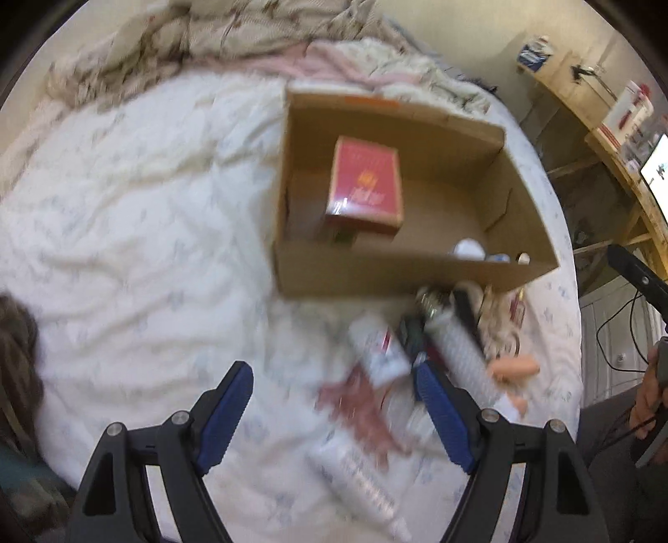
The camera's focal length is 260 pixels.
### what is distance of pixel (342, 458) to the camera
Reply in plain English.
About 7.0 inches.

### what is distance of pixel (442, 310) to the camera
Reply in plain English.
About 7.9 inches.

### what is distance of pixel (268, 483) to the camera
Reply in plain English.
About 6.3 inches.

